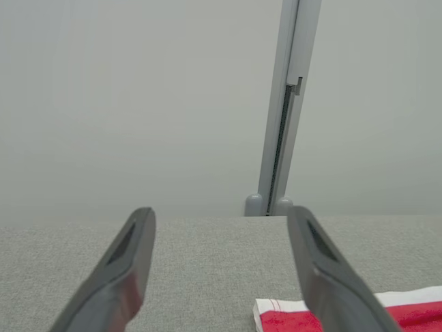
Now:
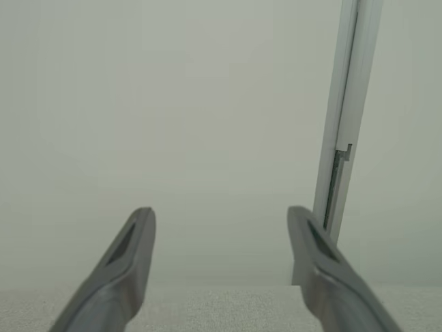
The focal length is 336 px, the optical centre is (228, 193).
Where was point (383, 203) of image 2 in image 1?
[333, 141]
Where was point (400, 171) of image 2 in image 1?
[349, 108]
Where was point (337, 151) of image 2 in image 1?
[287, 86]
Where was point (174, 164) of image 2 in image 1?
[117, 100]
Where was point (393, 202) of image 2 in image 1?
[342, 139]
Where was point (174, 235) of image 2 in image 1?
[121, 176]
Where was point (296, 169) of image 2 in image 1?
[246, 105]
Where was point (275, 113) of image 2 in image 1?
[223, 43]
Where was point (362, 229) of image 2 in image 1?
[312, 167]
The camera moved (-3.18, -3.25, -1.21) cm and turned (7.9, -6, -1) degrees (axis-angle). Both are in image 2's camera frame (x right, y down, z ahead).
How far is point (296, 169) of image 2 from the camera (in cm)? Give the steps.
In image 1: (246, 105)
Lens distortion: small
With the camera's turn undone = (246, 105) rotated by (-7.9, 6, 1) degrees = (282, 153)
Disparity in y = 153 − 169 = -16 px
Pixels from centre = 153 − 193 = -40 px
Depth = (focal length × move down − pixels from centre × move ahead) / disparity = (336 × (-3.25) − (-40) × (-1.21)) / (-16) = (-1092 − 48.4) / (-16) = -1140.4 / (-16) = 71.3 cm
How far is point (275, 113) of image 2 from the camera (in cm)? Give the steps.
In image 1: (223, 43)
Lens distortion: small
With the camera's turn undone = (223, 43) rotated by (-7.9, 6, 1) degrees = (260, 95)
Disparity in y = 95 − 113 = -18 px
Pixels from centre = 95 − 193 = -98 px
Depth = (focal length × move down − pixels from centre × move ahead) / disparity = (336 × (-3.25) − (-98) × (-1.21)) / (-18) = (-1092 − 118.58) / (-18) = -1210.58 / (-18) = 67.3 cm
